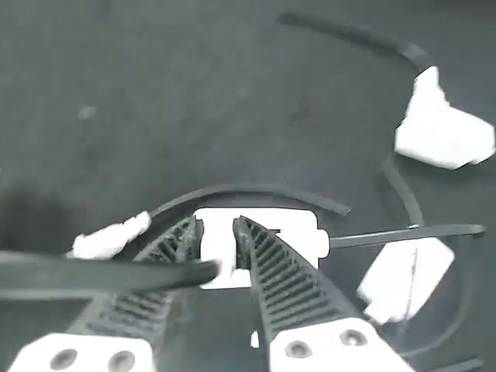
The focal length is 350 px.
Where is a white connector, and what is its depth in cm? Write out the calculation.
Position in the image: (102, 244)
Opposite edges: (105, 227), (115, 254)
Size in the image = sqrt((115 - 105)^2 + (254 - 227)^2) = 29 px
Actual size: about 1.6 cm
Distance = focal length * actual size / size in the image = 350 * 1.6 / 29 = 19.3 cm
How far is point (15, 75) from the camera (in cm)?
24.2
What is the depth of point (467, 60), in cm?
28.7
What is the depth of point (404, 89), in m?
0.270
